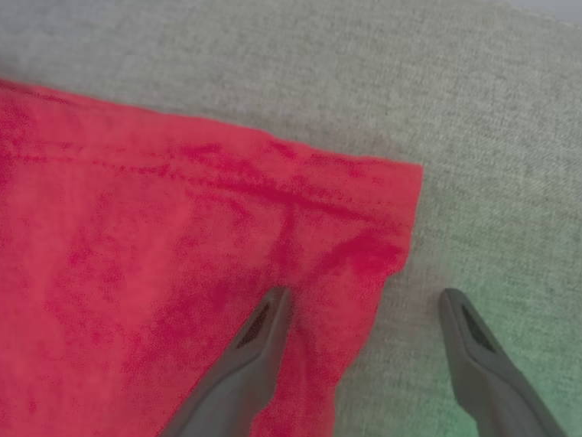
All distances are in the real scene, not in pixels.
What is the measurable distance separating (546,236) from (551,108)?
0.151 feet

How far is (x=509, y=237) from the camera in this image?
0.111m

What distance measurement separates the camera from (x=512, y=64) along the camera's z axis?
0.126m

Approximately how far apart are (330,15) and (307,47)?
15 mm

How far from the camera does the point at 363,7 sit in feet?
0.464

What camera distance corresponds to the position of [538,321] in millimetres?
100

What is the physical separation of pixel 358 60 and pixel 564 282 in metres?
0.100

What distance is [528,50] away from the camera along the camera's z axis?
0.414 feet

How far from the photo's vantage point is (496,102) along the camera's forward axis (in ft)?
0.405

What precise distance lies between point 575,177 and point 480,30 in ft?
0.203

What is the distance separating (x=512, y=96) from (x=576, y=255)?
58 mm

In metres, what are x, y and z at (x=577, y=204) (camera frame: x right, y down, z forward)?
(0.092, -0.005, 0.109)

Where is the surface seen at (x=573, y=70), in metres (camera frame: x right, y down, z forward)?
(0.098, -0.053, 0.122)

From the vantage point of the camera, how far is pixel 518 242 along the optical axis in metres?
0.109

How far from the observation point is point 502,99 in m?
0.123

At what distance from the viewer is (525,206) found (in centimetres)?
11.3

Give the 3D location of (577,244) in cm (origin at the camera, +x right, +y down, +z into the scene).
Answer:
(9.0, 0.7, 10.5)
